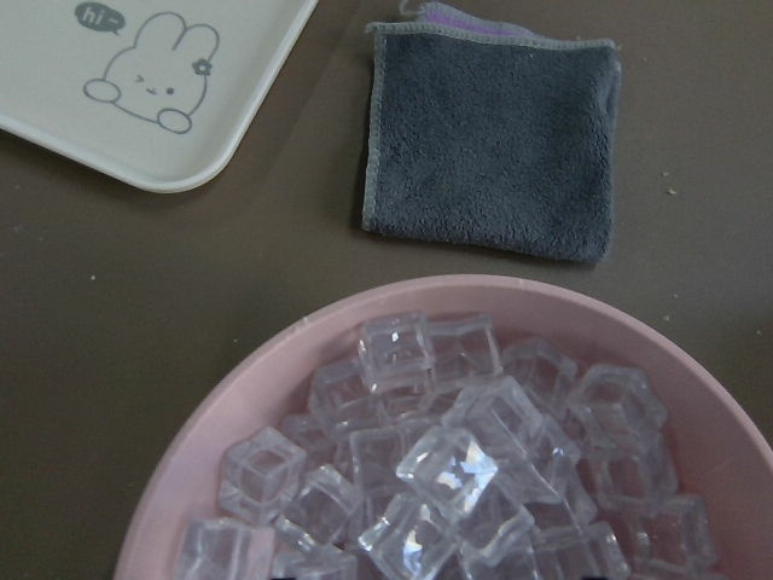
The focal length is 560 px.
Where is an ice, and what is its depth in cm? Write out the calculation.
Position in the image: (224, 549)
Edges: (180, 549), (272, 549)
Size in the image = 272 - 180 = 92 px
True size: about 2.9 cm
Distance from the camera = focal length * true size / size in the image = 560 * 2.9 / 92 = 17.7 cm
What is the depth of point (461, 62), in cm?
28.9
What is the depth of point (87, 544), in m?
0.238
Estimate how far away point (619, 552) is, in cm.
19.6
